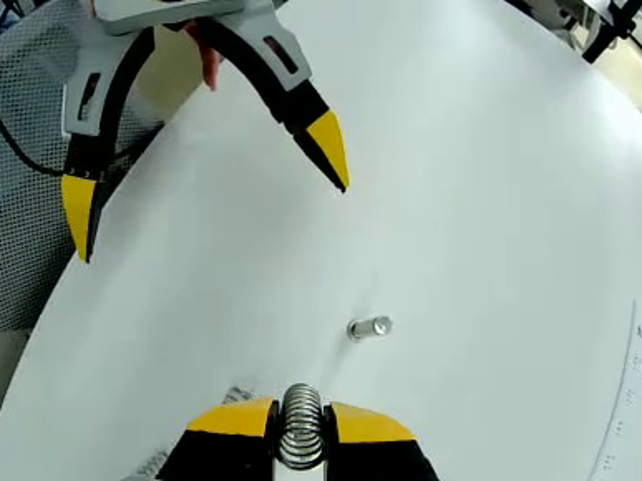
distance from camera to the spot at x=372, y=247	0.279 m
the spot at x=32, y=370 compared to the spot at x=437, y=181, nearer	the spot at x=32, y=370
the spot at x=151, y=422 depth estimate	0.210 m
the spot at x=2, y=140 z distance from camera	0.176 m
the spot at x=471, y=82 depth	0.368 m
